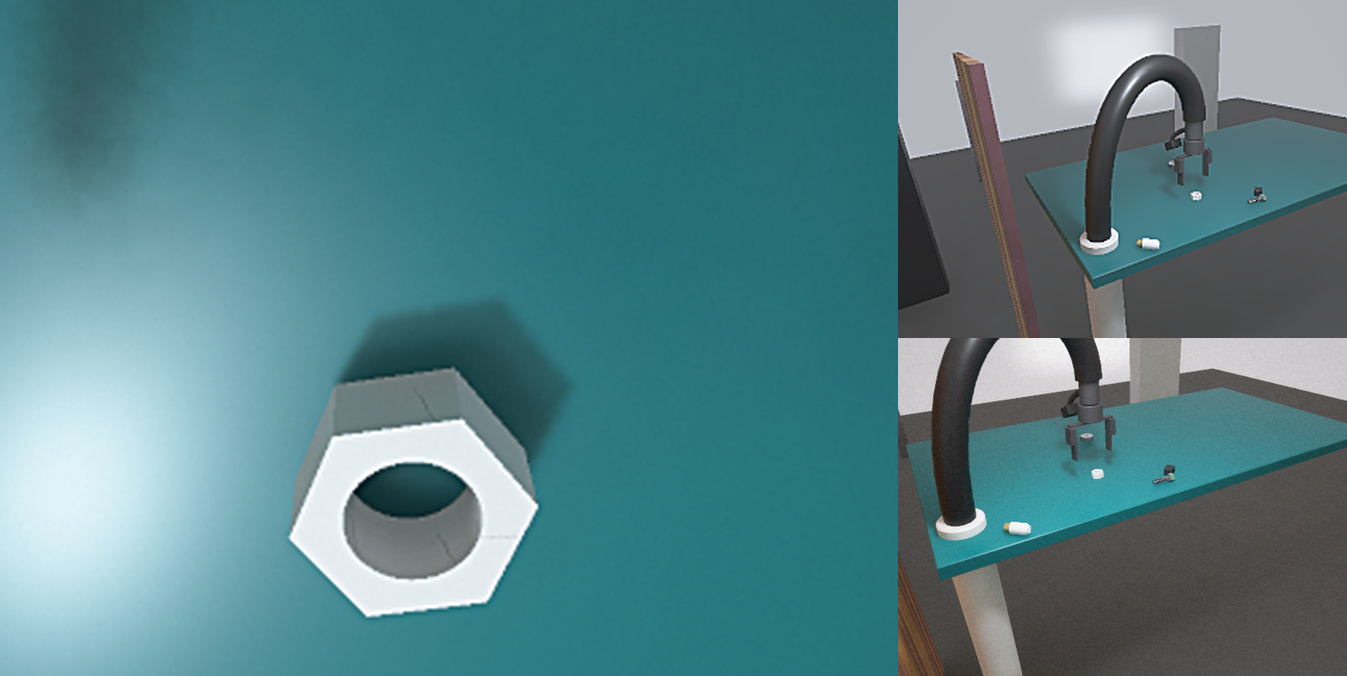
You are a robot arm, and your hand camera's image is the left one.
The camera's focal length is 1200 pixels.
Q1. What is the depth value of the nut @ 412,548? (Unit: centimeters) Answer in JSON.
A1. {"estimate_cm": 15.0}

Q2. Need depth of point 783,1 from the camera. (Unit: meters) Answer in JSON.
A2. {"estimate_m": 0.133}

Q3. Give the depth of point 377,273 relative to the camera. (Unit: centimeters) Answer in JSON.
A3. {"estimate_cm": 14.2}

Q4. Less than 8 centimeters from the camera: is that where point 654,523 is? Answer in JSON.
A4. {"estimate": false}

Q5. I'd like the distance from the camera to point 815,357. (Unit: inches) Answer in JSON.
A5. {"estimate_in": 5.9}

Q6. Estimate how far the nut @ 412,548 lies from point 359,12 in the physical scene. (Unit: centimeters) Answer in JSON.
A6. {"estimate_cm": 6.5}

